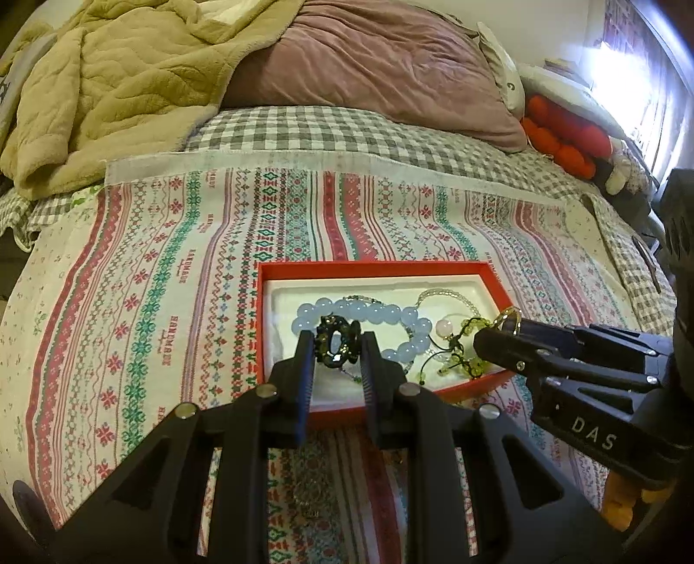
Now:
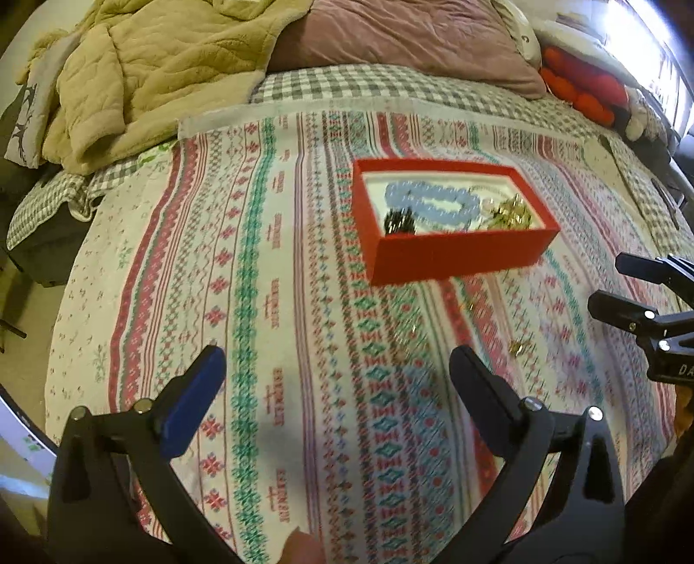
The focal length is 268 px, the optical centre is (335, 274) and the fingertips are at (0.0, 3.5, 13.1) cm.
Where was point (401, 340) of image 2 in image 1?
[302, 502]
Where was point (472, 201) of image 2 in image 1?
[421, 327]
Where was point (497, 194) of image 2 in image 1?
[460, 301]
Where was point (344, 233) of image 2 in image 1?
[248, 353]
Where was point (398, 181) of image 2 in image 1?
[318, 296]
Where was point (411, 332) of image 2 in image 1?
[316, 493]
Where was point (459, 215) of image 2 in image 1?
[398, 354]
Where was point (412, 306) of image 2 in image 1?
[320, 463]
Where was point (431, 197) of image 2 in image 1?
[364, 318]
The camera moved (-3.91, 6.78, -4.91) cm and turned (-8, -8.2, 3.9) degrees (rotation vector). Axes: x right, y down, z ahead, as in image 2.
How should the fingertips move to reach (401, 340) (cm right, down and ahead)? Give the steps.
Same point in image 1: (302, 502)
Lens distortion: too large to triangulate
Estimated depth ≈ 17.9 cm
Right of the camera ≈ 4.6 cm
Down from the camera ≈ 4.6 cm
From the fingertips = (right, down, depth) - fingertips = (4.6, 4.6, 17.9) - (0.0, 3.5, 13.1) = (4.6, 1.1, 4.8) cm
If I closed now, would that point be between the fingertips? no
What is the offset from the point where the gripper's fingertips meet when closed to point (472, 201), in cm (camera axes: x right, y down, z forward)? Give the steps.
Same point in image 1: (421, 327)
Lens distortion: too large to triangulate
Estimated depth ≈ 19.5 cm
Right of the camera ≈ 11.3 cm
Down from the camera ≈ -6.0 cm
From the fingertips = (right, down, depth) - fingertips = (11.3, -6.0, 19.5) - (0.0, 3.5, 13.1) = (11.3, -9.5, 6.4) cm
If I closed now, would that point be between the fingertips? no
